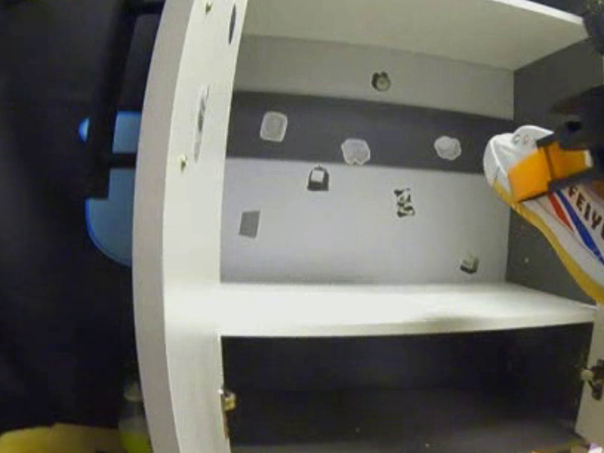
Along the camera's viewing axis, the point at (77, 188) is 76 centimetres out.
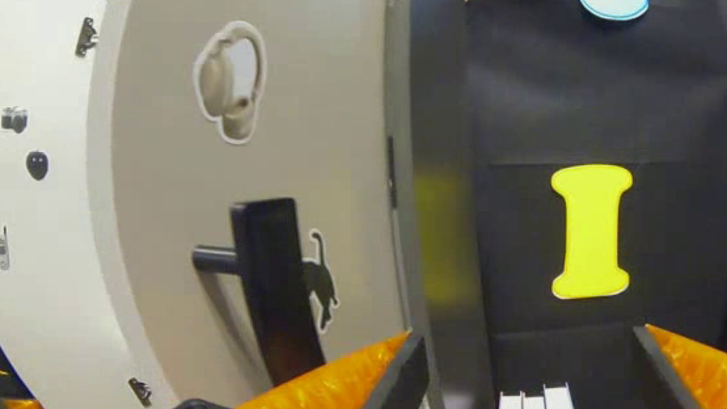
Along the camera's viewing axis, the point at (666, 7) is 63 centimetres out.
